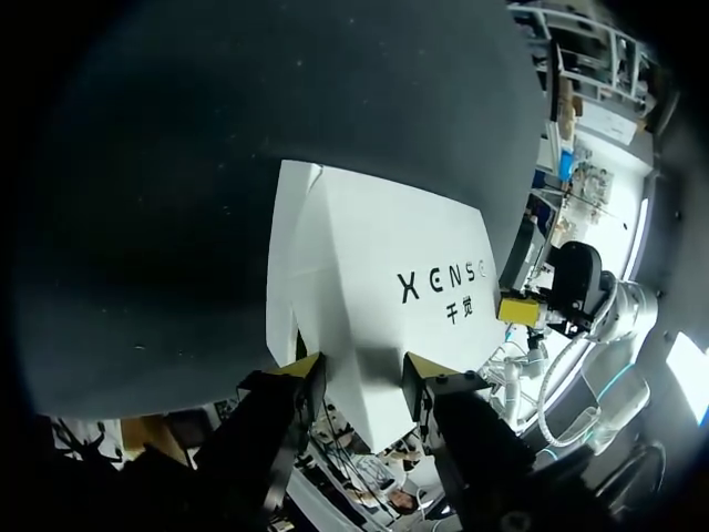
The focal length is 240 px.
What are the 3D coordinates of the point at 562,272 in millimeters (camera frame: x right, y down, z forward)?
(249, -2, 217)

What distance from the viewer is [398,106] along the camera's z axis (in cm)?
15.1

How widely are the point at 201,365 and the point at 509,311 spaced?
0.881 feet

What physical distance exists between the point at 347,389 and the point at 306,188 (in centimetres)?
10.1

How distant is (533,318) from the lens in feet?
0.575

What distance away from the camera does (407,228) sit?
133 millimetres

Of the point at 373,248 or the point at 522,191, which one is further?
the point at 522,191

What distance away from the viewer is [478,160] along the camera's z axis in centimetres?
26.4

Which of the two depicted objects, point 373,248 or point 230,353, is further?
point 230,353

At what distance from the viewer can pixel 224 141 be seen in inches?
3.63

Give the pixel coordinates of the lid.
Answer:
[377,288]

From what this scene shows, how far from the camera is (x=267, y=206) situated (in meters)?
0.128

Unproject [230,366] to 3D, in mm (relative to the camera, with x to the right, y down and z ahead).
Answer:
(-107, 74, 155)

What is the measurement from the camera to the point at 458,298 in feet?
0.528

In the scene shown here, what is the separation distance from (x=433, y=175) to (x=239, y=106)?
190 mm

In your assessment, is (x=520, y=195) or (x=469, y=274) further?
(x=520, y=195)

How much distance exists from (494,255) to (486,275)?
347 mm

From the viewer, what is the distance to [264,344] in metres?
0.170
